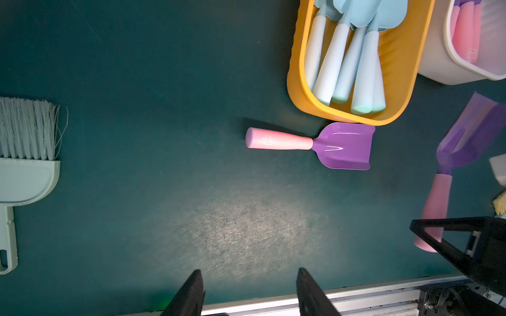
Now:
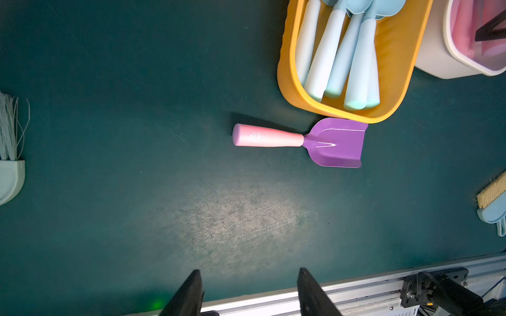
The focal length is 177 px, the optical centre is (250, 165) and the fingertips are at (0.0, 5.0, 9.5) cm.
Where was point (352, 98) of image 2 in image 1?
[358, 103]
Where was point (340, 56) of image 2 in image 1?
[345, 65]
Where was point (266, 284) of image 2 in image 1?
[277, 288]
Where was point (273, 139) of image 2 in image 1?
[284, 142]
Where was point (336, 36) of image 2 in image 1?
[341, 48]
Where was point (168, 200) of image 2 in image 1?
[184, 200]
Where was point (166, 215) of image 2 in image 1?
[182, 214]
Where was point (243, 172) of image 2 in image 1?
[254, 174]
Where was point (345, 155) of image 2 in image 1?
[353, 158]
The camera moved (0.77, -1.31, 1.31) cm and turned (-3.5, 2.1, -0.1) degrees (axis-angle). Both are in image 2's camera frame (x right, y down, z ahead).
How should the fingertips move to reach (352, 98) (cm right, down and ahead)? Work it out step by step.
Match in image 1: (358, 103)
Lens distortion: small
Without the rotation = (358, 103) rotated by (3.5, -2.1, 0.1) degrees = (352, 92)
Disparity in y = 92 − 98 = -6 px, too small to triangulate
Estimated depth ≈ 22.5 cm
Right of the camera ≈ 13.0 cm
Down from the camera ≈ -8.1 cm
Offset = (right, down, depth) − fingertips = (13.0, -8.1, 22.5) − (0.0, 5.0, 9.5) = (13.0, -13.1, 13.0) cm
If I closed now, would that point be between the fingertips? no
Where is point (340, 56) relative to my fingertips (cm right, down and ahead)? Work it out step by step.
Match in image 1: (345, 65)
Lens distortion: small
Without the rotation = (345, 65) rotated by (3.5, -2.1, 0.1) degrees = (340, 52)
Disparity in y = 52 − 56 = -4 px, too small to triangulate
Estimated depth ≈ 24.0 cm
Right of the camera ≈ 12.2 cm
Down from the camera ≈ -14.0 cm
Offset = (right, down, depth) − fingertips = (12.2, -14.0, 24.0) − (0.0, 5.0, 9.5) = (12.2, -19.0, 14.5) cm
If I closed now, would that point be between the fingertips? no
